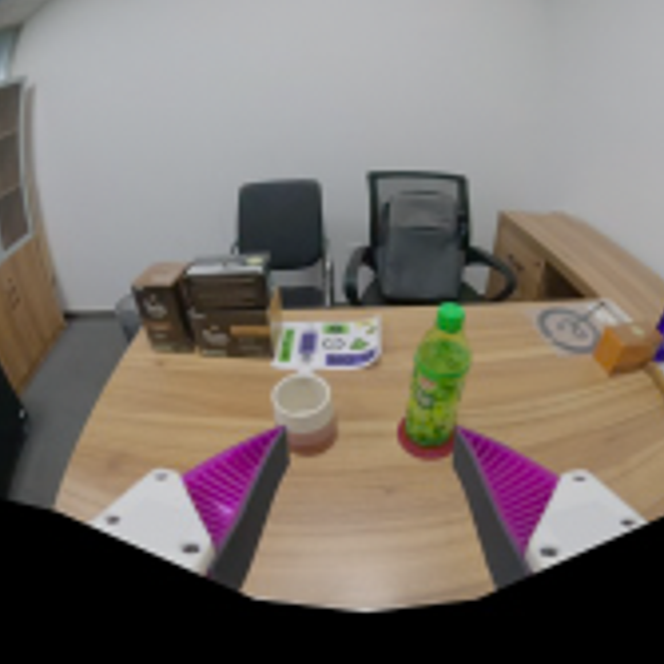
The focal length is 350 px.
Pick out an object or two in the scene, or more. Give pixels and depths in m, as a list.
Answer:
- white cup [308, 415]: 0.403 m
- green plastic bottle [439, 383]: 0.369 m
- wooden table [367, 510]: 0.373 m

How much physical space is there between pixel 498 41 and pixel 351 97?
85.3 centimetres

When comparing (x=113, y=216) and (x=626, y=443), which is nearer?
(x=626, y=443)

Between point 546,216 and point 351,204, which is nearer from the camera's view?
point 546,216

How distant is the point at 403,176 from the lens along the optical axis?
1290 mm

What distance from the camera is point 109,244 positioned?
5.815 feet

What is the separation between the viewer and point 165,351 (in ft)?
2.052

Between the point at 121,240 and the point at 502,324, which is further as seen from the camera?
the point at 121,240

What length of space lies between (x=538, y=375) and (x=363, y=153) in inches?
54.85

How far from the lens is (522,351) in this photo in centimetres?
58.2

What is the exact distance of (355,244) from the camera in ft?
5.921

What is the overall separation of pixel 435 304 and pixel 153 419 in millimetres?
1073

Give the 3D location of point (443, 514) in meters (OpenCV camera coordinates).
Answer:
(0.124, 0.221, 0.356)

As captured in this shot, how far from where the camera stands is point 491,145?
1.463m

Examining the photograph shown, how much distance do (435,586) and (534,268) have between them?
44.67 inches

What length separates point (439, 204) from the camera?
3.924 ft

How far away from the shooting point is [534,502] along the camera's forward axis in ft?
0.274

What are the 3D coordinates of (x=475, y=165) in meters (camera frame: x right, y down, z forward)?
(0.728, -0.855, 1.532)
